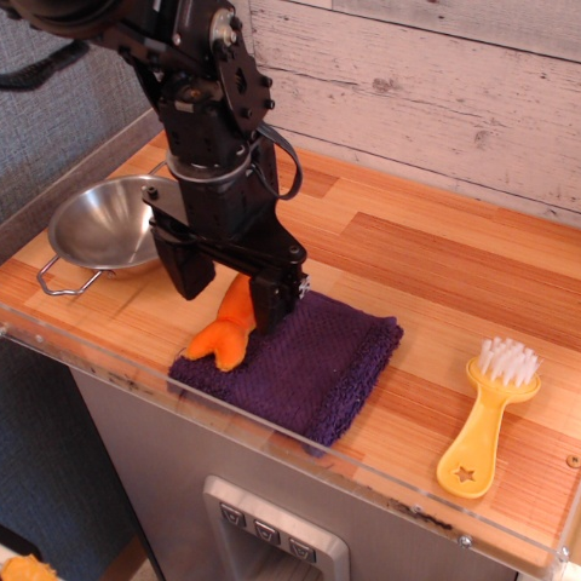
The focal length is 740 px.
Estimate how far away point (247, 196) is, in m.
0.370
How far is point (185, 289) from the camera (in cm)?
42.9
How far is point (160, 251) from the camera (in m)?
0.410
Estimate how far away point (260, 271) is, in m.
0.384
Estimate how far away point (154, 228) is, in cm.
40.2
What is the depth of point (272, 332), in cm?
40.9
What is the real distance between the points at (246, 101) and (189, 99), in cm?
2.5
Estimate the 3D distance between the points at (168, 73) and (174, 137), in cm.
3.1
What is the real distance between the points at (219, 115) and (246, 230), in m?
0.073
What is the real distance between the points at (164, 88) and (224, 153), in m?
0.038
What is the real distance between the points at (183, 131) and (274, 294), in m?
0.096
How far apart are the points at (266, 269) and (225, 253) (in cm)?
2.9
